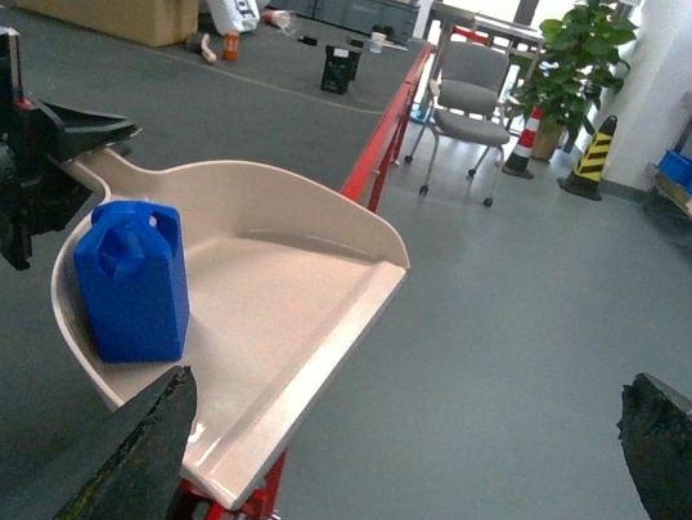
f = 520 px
ok so the point at (167, 431) and the point at (158, 18), which one is further away from the camera in this shot

The point at (158, 18) is further.

Estimate how far from the lens the point at (0, 173) is.

Approximately 323mm.

Please report the distance between the lens and the point at (76, 185).

That's 368mm.

How far is the point at (167, 431) to the point at (18, 193)?

Looks like 318mm.

From where this photo was taken, how far away is the point at (223, 23)?

It's 1965mm away.

So how far away from us is the point at (18, 193) in this picture?

Its depth is about 337mm.

